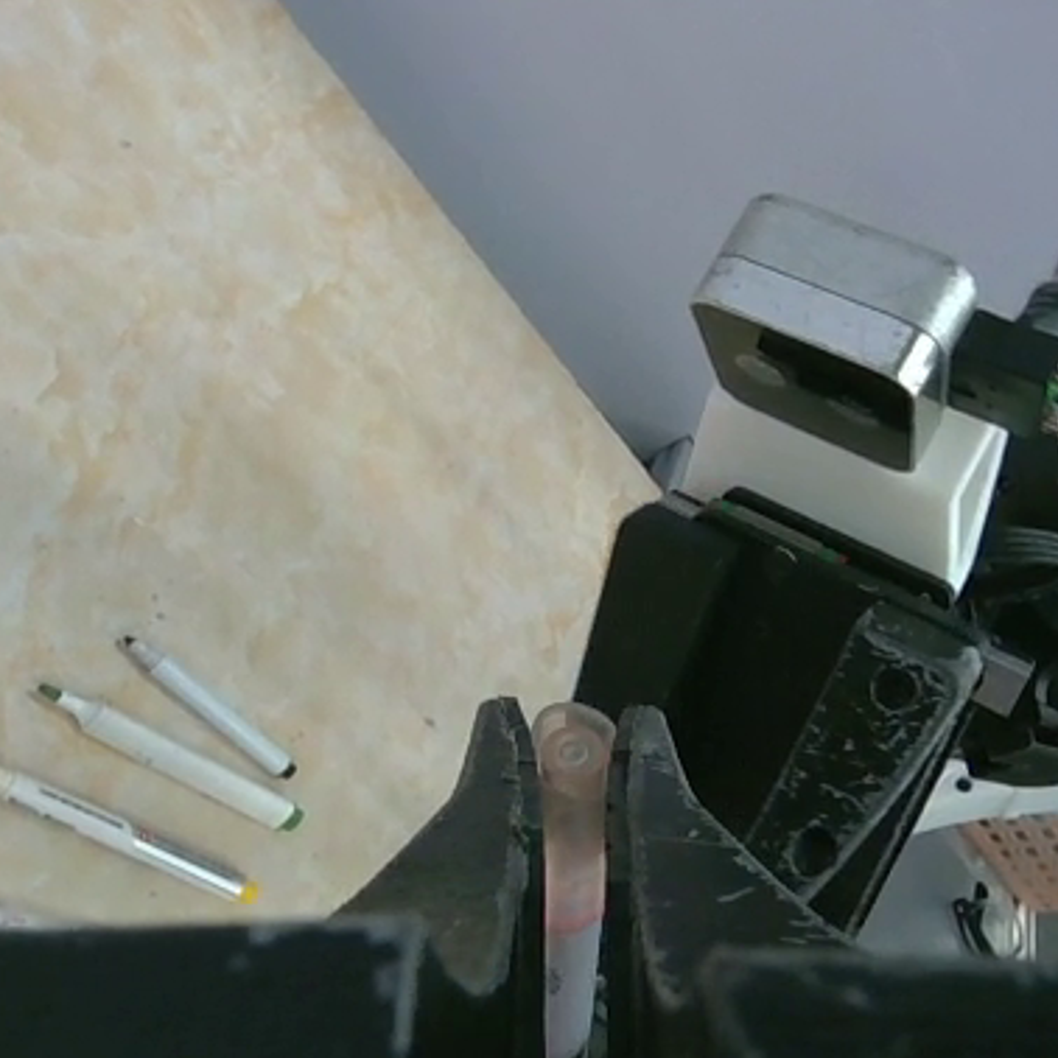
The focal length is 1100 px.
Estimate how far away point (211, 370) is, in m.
0.483
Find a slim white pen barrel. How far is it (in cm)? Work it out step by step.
Pixel: (138, 743)
Endpoints: (58, 699), (286, 819)
Size in the image = √((286 - 58)² + (819 - 699)²) = 258 px
True size ≈ 9.8 cm
Depth = focal length × true size / size in the image = 1100 × 9.8 / 258 = 41.8 cm
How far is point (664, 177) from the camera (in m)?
0.661
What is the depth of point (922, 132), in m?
0.607
